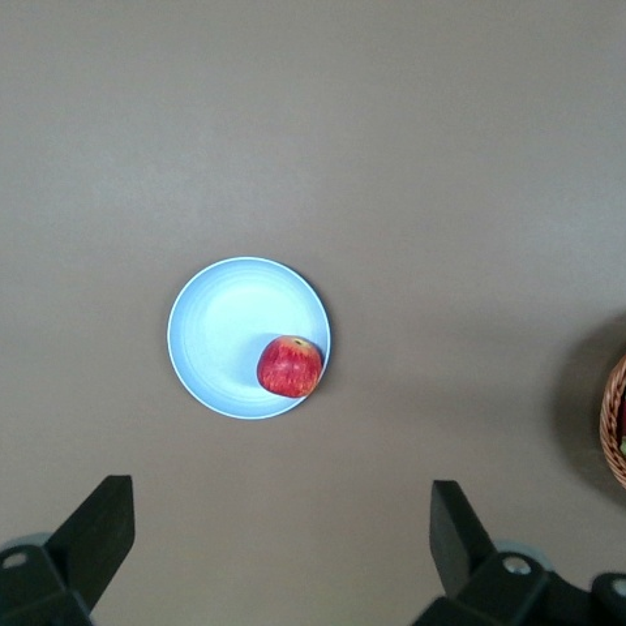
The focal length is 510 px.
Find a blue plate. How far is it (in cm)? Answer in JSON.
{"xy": [239, 303], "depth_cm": 62.4}
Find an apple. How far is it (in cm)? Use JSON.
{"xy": [291, 359], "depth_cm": 57.0}
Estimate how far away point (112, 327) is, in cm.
64.7
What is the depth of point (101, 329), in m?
0.65
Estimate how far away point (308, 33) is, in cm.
58.6
